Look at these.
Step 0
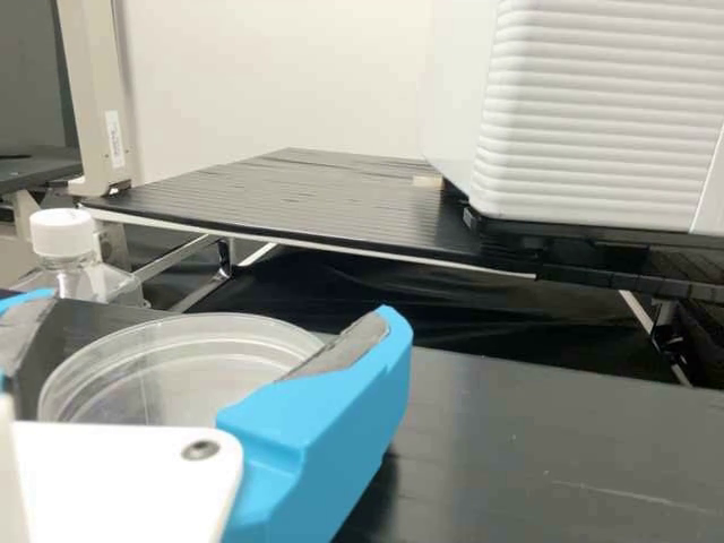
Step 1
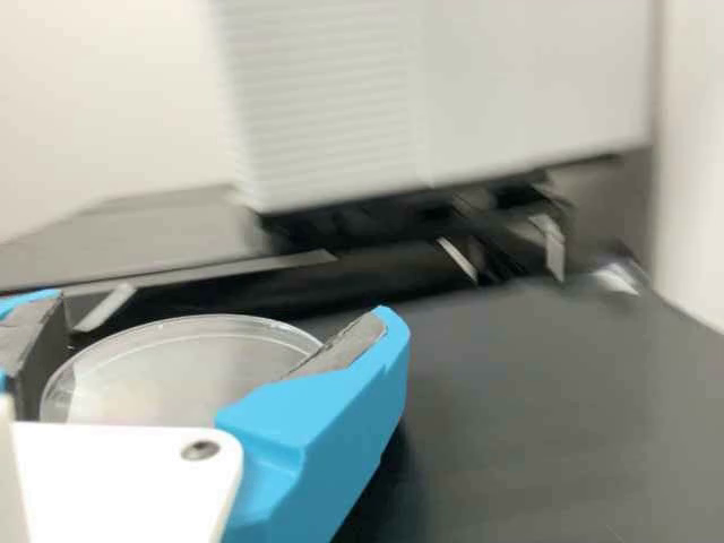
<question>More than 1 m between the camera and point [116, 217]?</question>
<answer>no</answer>
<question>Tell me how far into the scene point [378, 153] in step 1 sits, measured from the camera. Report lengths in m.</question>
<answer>0.365</answer>
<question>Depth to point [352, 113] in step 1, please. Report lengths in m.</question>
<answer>0.353</answer>
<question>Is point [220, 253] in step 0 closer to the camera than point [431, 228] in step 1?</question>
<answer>no</answer>
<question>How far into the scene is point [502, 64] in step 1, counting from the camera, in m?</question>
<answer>0.364</answer>
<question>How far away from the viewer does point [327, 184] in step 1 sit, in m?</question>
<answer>0.364</answer>
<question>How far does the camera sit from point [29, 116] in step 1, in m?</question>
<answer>1.115</answer>
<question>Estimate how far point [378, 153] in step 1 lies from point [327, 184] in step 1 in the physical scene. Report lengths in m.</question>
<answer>0.043</answer>
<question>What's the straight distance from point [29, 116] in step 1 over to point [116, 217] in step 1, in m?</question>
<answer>0.565</answer>
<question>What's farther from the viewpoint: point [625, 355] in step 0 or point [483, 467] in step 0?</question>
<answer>point [625, 355] in step 0</answer>
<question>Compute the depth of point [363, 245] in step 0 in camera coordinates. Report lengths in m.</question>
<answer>0.416</answer>
